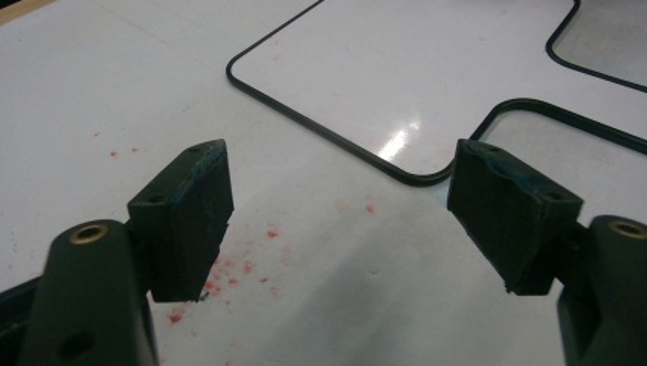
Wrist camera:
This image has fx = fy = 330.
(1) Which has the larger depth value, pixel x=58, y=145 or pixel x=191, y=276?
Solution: Pixel x=58, y=145.
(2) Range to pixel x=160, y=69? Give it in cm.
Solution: About 23cm.
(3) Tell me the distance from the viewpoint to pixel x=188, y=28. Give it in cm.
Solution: About 26cm.
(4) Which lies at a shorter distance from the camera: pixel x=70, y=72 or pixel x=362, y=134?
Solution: Pixel x=362, y=134.
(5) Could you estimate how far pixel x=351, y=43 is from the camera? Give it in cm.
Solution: About 22cm.
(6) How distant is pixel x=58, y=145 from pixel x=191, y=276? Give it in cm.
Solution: About 18cm.
